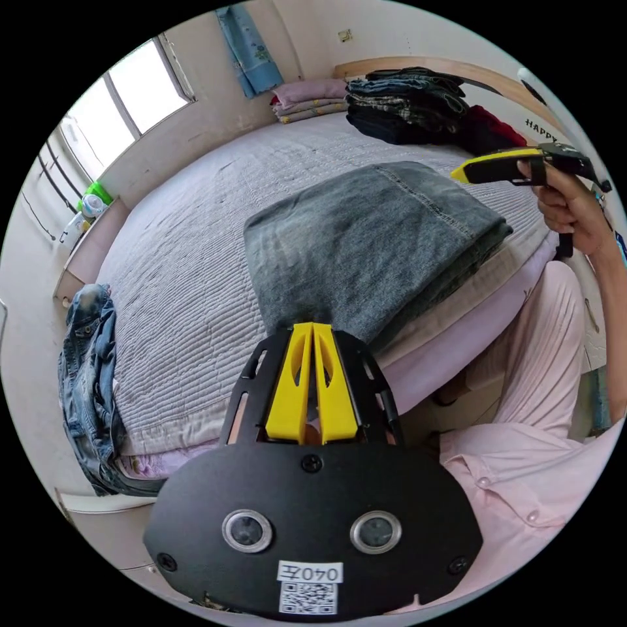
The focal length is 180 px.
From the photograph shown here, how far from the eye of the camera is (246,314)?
24.9 centimetres

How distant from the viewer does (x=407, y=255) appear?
0.190 metres

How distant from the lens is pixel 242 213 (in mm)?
384

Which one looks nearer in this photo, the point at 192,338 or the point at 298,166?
the point at 192,338

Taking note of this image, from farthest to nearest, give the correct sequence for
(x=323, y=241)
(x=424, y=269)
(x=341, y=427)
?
(x=323, y=241), (x=424, y=269), (x=341, y=427)

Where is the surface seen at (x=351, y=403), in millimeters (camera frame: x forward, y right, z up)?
(72, 15, -35)

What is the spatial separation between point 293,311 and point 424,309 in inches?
5.85

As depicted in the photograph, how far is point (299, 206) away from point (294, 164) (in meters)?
0.406

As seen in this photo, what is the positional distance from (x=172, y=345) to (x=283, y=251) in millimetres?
245

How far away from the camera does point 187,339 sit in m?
0.251

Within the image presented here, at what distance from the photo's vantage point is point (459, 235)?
17.4 centimetres

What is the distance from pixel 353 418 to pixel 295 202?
1.004ft

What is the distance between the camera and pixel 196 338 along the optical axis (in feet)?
0.819

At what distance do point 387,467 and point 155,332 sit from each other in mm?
417

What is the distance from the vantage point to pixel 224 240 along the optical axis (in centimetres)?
34.8

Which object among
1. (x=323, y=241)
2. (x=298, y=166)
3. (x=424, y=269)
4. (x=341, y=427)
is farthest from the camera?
(x=298, y=166)

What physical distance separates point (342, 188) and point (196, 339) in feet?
1.085

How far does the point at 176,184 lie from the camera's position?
0.904 meters

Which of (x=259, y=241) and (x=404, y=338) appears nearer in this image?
(x=404, y=338)

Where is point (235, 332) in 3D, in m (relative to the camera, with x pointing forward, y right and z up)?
(0.243, -0.114, -0.018)

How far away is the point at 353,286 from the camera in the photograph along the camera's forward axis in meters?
0.199

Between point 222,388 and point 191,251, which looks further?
point 191,251

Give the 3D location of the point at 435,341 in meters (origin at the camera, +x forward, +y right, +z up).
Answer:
(0.199, 0.148, -0.028)
